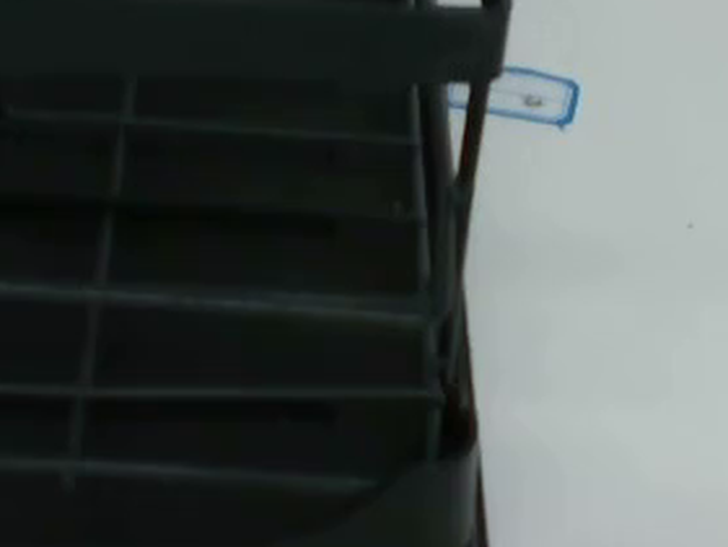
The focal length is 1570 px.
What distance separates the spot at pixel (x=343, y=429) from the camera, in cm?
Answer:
29.7 cm.
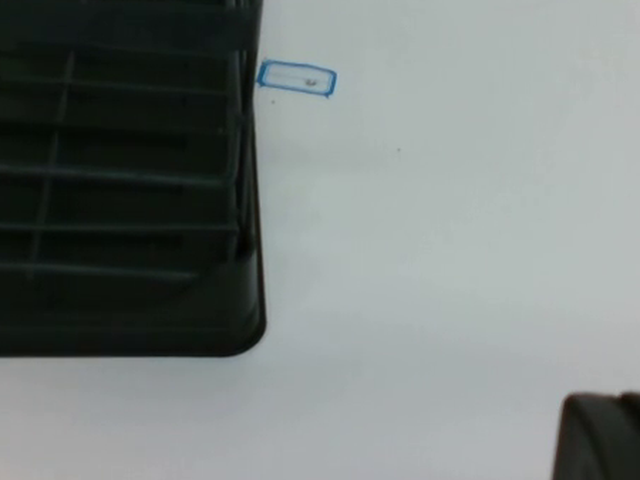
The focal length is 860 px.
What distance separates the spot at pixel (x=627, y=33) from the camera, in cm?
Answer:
48.0 cm.
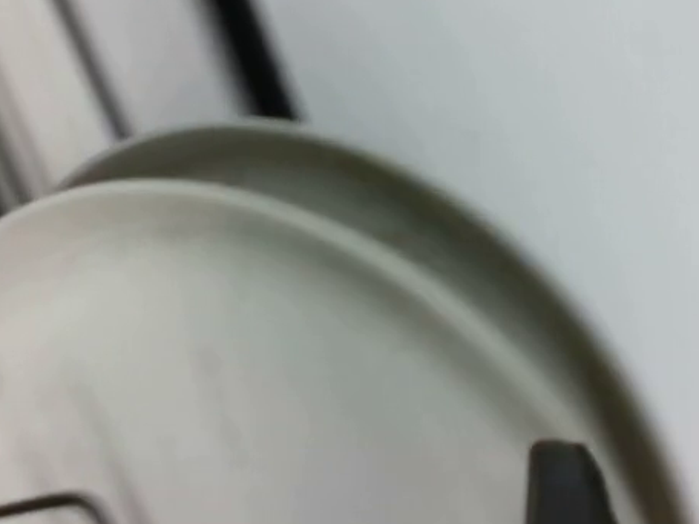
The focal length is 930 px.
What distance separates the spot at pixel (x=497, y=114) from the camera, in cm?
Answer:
23.0 cm.
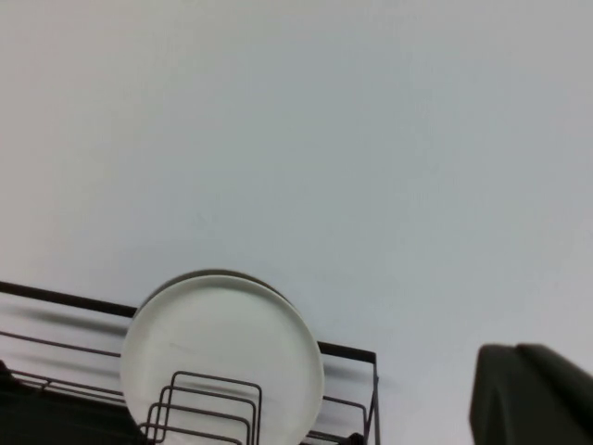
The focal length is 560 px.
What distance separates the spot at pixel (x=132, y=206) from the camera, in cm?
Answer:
58.0 cm.
